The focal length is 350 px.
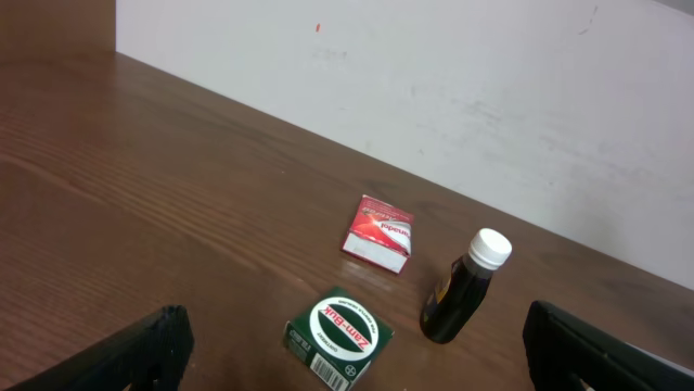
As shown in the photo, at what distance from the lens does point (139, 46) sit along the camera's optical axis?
24.09 inches

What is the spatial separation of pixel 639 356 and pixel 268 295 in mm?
275

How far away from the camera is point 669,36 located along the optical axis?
44.5 centimetres

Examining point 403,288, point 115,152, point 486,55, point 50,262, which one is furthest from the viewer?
point 486,55

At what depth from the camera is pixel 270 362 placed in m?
0.255

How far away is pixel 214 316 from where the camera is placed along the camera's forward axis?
26.9cm

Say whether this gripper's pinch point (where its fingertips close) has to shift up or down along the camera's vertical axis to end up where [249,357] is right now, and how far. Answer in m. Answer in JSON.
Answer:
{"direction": "down", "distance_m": 0.082}

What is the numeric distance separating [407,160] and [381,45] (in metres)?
0.188

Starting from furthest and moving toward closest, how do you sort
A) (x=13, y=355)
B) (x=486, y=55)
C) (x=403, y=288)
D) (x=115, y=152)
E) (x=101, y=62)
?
(x=101, y=62) > (x=486, y=55) > (x=115, y=152) > (x=403, y=288) > (x=13, y=355)

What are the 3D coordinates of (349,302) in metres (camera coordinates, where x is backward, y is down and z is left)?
(-0.289, 0.087, 0.001)

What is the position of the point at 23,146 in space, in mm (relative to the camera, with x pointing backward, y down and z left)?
(-354, -51, 333)

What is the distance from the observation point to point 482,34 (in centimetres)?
48.6

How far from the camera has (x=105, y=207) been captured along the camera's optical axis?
1.059 ft

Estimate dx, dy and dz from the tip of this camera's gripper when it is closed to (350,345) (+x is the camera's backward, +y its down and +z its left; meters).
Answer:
(-0.159, 0.075, -0.001)

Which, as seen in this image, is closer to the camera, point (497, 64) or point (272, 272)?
point (272, 272)

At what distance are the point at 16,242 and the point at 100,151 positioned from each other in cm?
14.9

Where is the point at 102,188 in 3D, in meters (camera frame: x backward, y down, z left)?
(-0.342, -0.008, 0.243)

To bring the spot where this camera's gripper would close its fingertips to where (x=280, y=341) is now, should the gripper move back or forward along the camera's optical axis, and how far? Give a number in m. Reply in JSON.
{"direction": "forward", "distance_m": 0.176}

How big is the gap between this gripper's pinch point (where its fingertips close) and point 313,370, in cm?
18.8

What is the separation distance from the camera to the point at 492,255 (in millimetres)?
276

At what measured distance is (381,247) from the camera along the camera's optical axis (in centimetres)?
36.7

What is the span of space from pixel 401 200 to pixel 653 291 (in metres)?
0.429

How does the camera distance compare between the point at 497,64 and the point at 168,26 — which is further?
the point at 168,26

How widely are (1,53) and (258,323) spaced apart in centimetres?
53.4

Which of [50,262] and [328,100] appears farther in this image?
[328,100]

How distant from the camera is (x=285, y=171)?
0.485 metres

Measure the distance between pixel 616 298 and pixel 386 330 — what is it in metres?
0.409
